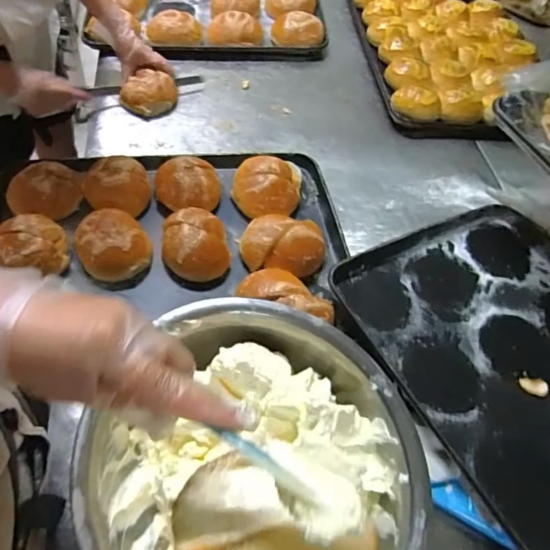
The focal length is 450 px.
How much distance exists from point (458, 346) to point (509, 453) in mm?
148

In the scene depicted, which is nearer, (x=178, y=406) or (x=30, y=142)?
(x=178, y=406)

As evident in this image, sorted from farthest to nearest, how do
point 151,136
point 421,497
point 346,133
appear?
point 346,133
point 151,136
point 421,497

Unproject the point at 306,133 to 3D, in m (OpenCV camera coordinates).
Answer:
(0.056, -0.305, 0.968)

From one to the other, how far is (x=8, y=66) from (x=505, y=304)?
964mm

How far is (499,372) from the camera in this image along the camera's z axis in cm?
72.8

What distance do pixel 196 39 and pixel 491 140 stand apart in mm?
692

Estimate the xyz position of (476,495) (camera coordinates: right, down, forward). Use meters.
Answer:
(0.234, 0.264, 0.626)

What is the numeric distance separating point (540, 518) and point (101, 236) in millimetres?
680

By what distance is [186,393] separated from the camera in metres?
0.26

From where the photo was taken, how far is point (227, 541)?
0.28m

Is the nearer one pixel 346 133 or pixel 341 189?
pixel 341 189

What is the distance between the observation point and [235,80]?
102.5cm

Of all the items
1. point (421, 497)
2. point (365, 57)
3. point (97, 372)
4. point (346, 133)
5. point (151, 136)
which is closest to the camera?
point (97, 372)

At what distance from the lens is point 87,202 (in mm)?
770

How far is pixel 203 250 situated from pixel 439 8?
1001 mm

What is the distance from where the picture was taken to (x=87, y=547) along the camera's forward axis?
438 millimetres

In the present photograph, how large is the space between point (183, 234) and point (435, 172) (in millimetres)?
538

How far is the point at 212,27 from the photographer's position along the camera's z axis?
1.06 m

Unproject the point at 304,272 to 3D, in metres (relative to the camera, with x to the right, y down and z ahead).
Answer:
(0.038, -0.009, 0.752)

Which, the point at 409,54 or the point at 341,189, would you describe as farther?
the point at 409,54

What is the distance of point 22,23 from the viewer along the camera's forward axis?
2.422 feet

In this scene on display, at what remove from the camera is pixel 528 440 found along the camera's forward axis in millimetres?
676
